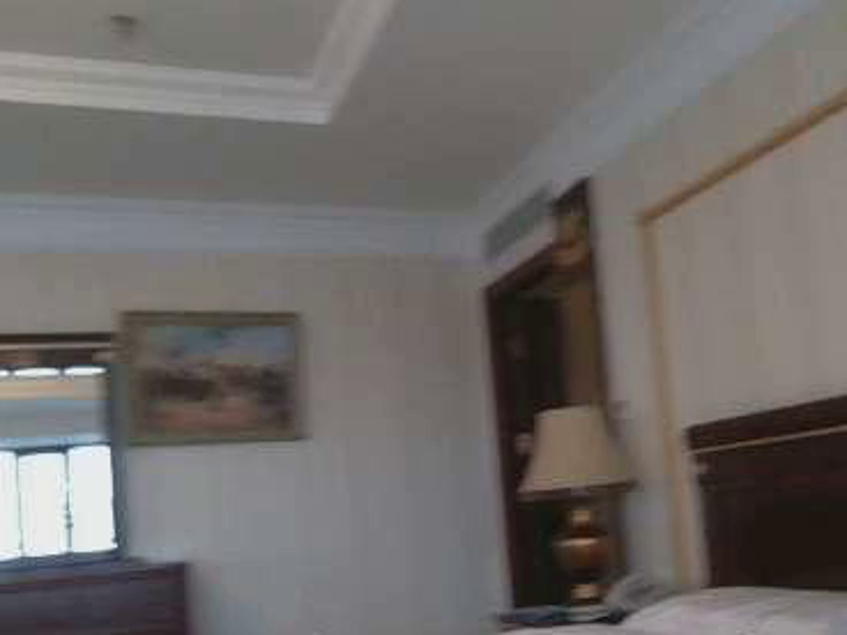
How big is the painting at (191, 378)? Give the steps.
True span ≈ 76.8 cm
Opposite edges: (125, 378), (300, 378)
Span in the image = 300 − 125 = 175 px
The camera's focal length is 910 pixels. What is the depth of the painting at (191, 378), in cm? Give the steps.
Depth = focal length × true span ÷ span in the image = 910 × 76.8 ÷ 175 = 399.4 cm
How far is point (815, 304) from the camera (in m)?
2.51
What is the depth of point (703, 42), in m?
2.90
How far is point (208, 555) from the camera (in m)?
4.06
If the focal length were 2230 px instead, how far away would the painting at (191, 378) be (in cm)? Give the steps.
Depth = focal length × true span ÷ span in the image = 2230 × 76.8 ÷ 175 = 978.7 cm
